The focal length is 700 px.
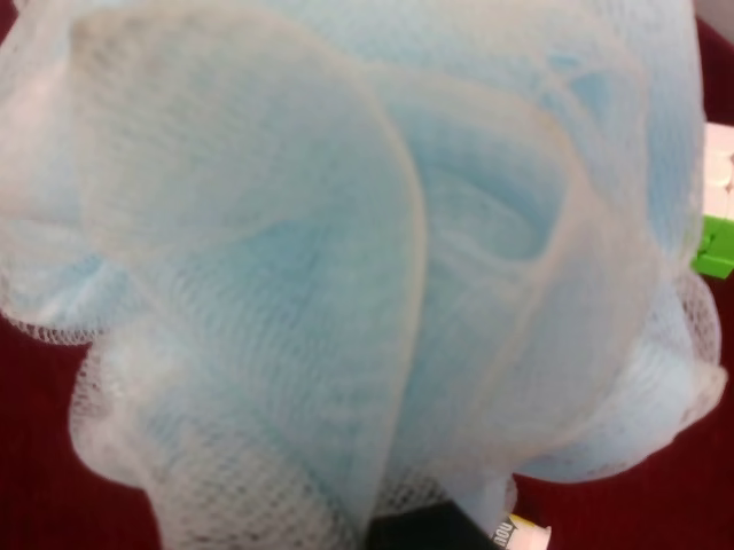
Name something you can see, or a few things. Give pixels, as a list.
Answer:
- green-and-white cube (713, 229)

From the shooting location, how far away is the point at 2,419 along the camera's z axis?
39.5 centimetres
